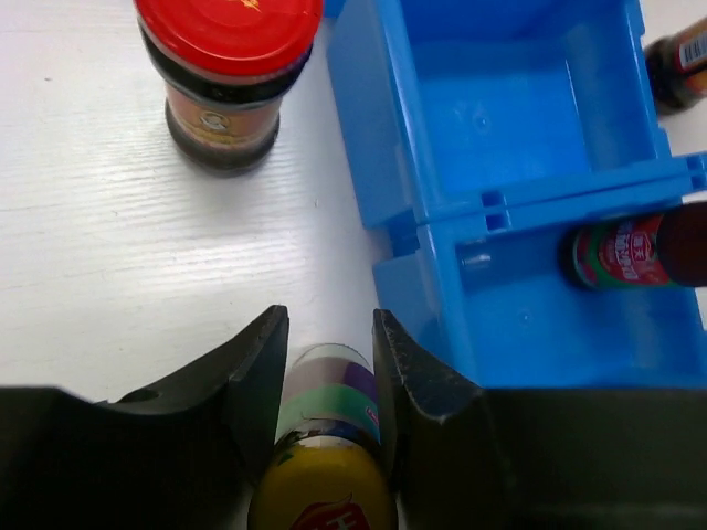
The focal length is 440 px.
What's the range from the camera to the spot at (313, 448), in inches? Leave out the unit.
3.5
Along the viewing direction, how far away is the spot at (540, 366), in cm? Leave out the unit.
32.9
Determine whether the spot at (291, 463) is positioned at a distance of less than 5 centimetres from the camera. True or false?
False.
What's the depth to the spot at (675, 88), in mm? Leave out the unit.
347
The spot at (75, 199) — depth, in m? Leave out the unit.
0.248
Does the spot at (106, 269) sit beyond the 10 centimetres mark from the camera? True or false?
True.
